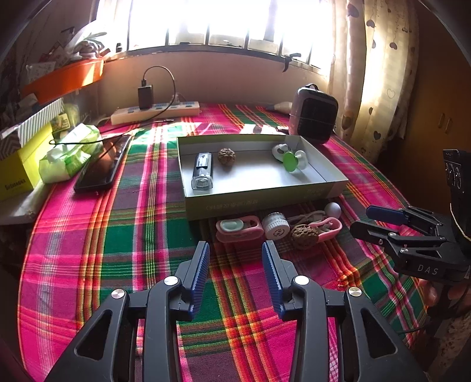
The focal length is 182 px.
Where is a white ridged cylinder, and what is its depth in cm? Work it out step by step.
Pixel: (275, 226)
Opposite edges: (263, 229), (288, 222)
Apparent span = √((288 - 263)² + (229 - 222)²) = 26 px
Real span ≈ 2.6 cm
Distance from the camera = focal length · real span / apparent span = 182 · 2.6 / 26 = 18.2 cm
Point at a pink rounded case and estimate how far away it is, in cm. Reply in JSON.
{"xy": [239, 228], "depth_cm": 17.1}
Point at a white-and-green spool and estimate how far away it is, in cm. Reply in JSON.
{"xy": [291, 158], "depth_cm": 27.9}
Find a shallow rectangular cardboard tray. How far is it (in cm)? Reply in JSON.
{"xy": [265, 200], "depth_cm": 20.7}
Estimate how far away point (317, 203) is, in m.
0.25
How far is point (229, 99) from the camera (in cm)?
59.0
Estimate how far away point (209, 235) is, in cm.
18.7
